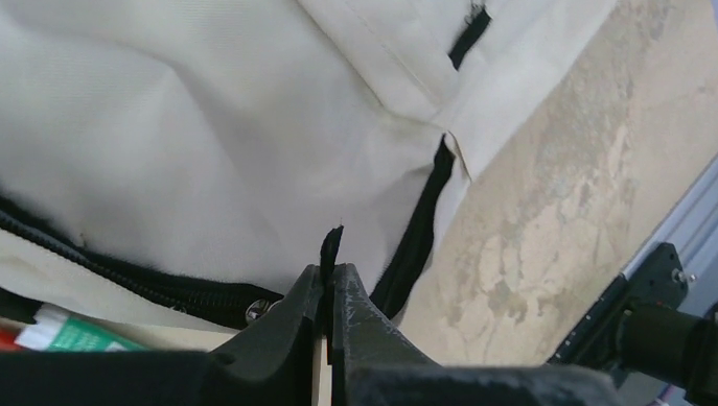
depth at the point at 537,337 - 382 mm
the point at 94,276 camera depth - 196 mm
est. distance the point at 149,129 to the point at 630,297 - 433 mm
